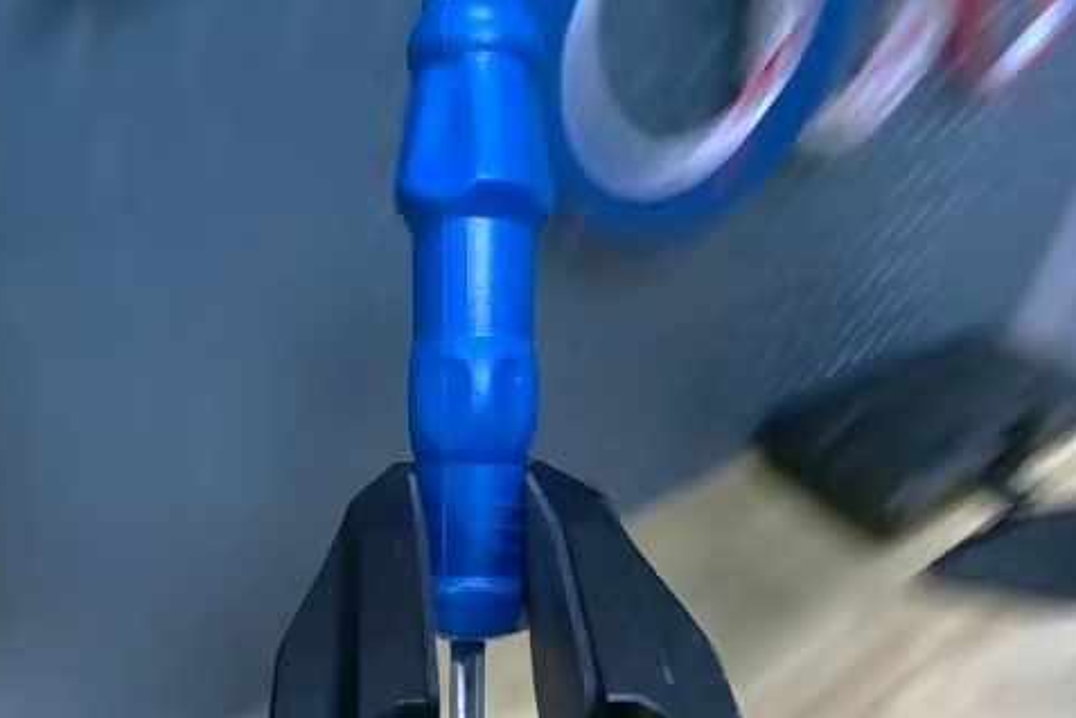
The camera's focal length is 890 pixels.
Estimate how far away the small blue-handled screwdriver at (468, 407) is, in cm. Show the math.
Actual span ≈ 1.7 cm
Endpoints: (411, 407), (538, 407)
Span in pixels = 538 - 411 = 127 px
Depth = focal length * actual span / span in pixels = 890 * 1.7 / 127 = 11.9 cm
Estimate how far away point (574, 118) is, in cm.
27.2
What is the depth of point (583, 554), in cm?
10.2
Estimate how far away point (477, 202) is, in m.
0.115
